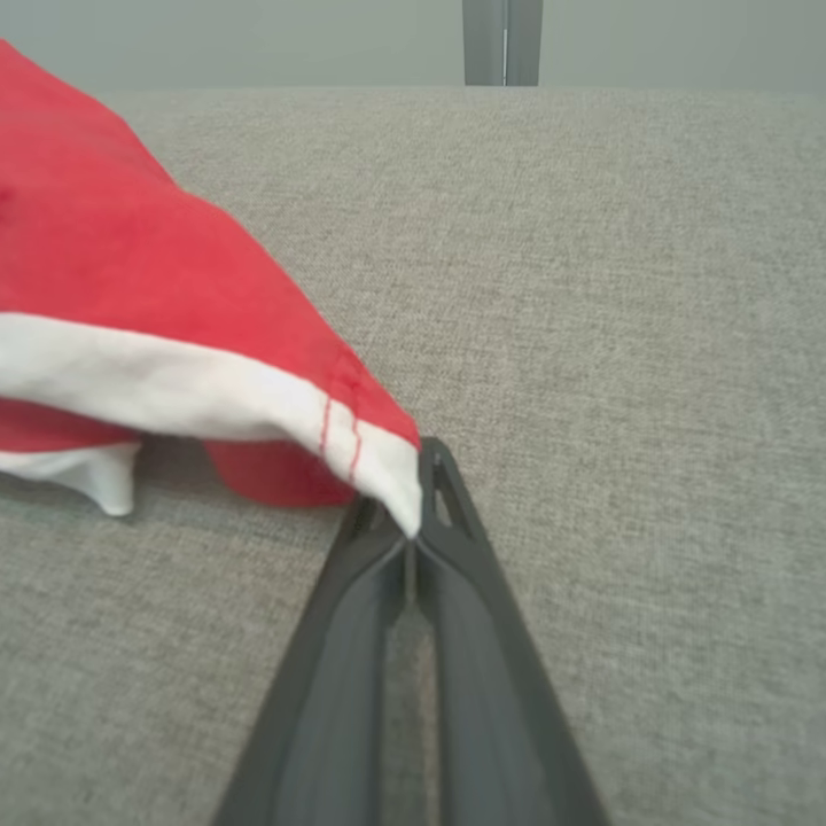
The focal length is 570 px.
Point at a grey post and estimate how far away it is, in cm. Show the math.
Location: (500, 40)
Opposite edges: (464, 43), (539, 43)
Size in the image = 539 − 464 = 75 px
Actual size ≈ 6.6 cm
Depth = focal length × actual size / size in the image = 570 × 6.6 / 75 = 50.2 cm
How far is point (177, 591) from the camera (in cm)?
9.8
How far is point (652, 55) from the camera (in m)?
0.47
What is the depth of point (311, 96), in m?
0.25
